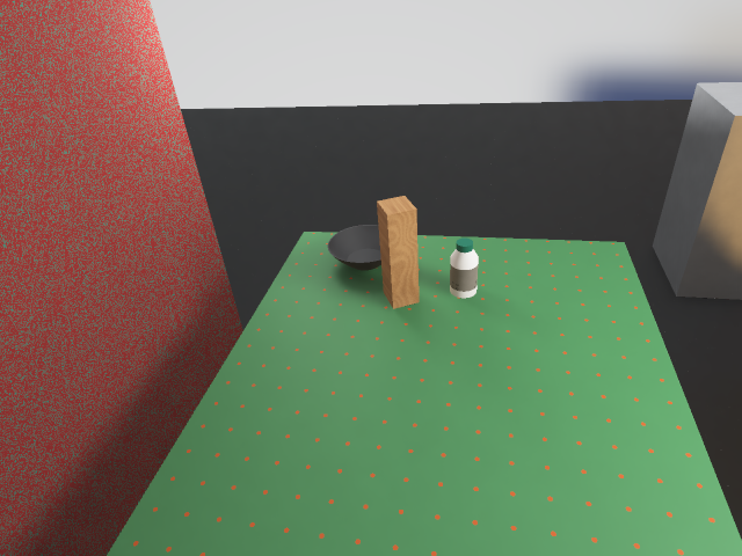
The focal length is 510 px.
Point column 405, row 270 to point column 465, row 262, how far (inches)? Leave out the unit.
4.3
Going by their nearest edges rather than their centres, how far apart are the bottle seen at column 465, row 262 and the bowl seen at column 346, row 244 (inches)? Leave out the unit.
4.8
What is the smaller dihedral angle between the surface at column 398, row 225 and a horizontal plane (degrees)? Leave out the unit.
90
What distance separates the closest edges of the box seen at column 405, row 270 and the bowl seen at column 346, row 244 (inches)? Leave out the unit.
1.7
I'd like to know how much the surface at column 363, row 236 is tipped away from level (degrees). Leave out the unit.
47
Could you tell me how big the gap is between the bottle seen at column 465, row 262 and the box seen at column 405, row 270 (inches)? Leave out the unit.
2.6
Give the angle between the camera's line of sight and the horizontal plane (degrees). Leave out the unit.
34
